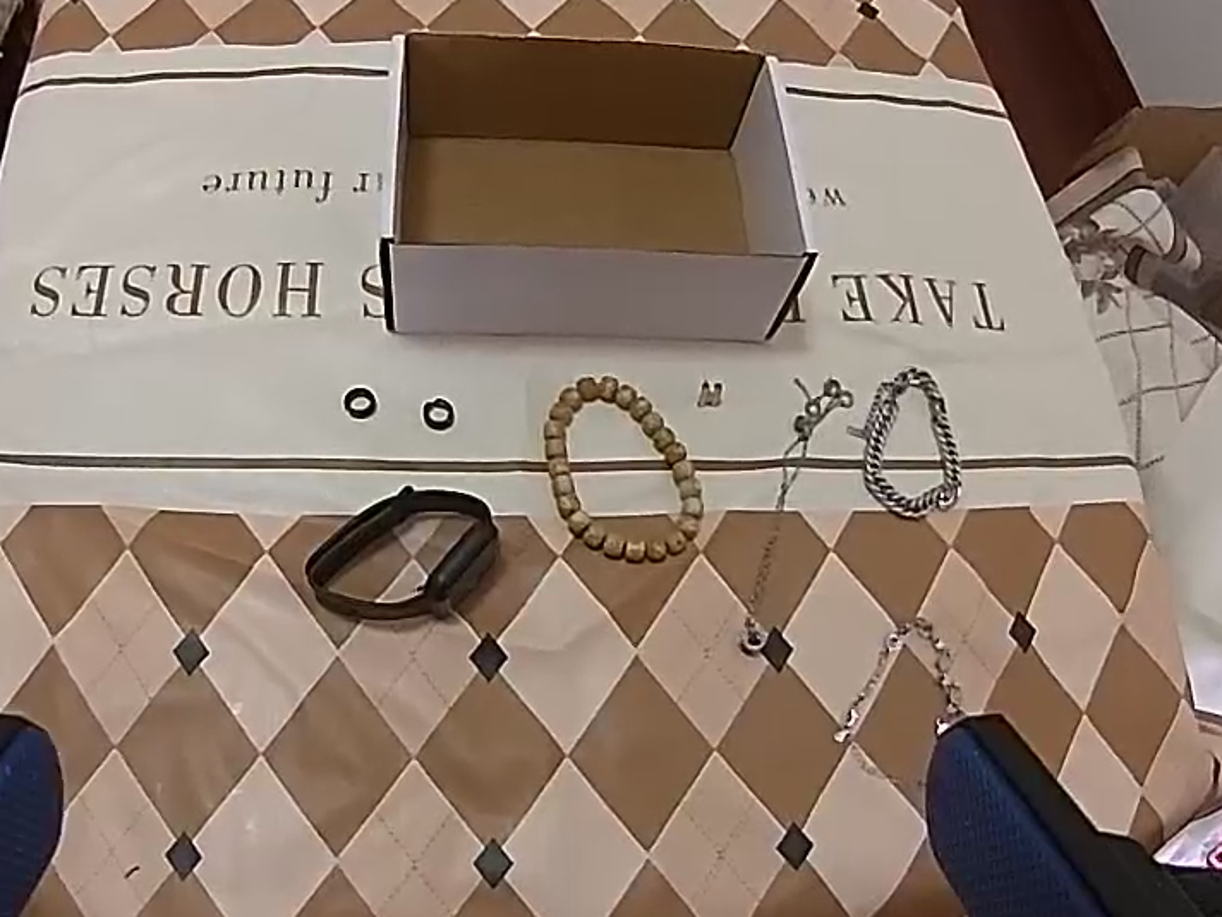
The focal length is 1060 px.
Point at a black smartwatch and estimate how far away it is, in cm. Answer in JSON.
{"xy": [476, 553], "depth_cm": 41.9}
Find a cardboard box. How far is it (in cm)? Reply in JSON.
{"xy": [618, 189], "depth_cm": 51.4}
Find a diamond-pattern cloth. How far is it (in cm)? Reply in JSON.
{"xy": [551, 794], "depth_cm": 39.1}
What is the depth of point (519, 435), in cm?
45.5
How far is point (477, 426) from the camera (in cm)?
45.6
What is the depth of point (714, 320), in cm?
46.5
